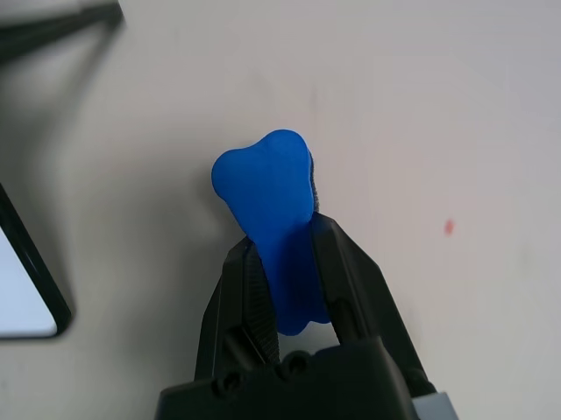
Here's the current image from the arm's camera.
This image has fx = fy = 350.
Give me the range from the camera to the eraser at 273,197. 4.6 in
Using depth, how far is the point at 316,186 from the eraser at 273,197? 0.6 in
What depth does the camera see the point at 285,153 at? 4.7 in
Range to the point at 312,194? 4.8 in
